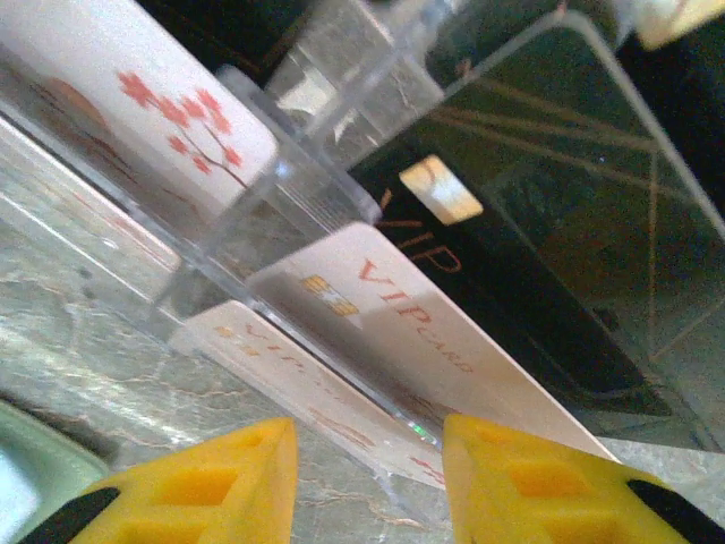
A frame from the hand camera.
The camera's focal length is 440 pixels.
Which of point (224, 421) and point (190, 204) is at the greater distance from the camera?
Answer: Point (224, 421) is the more distant one.
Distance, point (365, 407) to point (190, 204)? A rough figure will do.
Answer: Estimated: 2 inches.
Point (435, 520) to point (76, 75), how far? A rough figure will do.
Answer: I get 7 inches.
